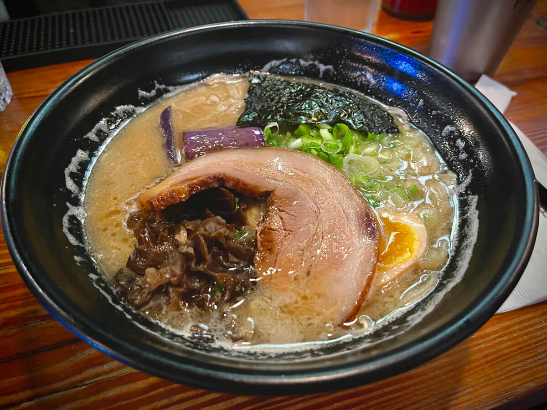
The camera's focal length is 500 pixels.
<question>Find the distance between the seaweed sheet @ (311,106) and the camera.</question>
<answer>27.7 cm.</answer>
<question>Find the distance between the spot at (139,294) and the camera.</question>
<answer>19.0 cm.</answer>
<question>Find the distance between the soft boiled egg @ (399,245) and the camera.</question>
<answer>21.4 cm.</answer>
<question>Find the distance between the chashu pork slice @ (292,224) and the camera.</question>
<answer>20.9 cm.</answer>
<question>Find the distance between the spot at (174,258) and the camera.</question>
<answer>19.2 cm.</answer>
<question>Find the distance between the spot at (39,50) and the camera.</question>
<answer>32.7 cm.</answer>
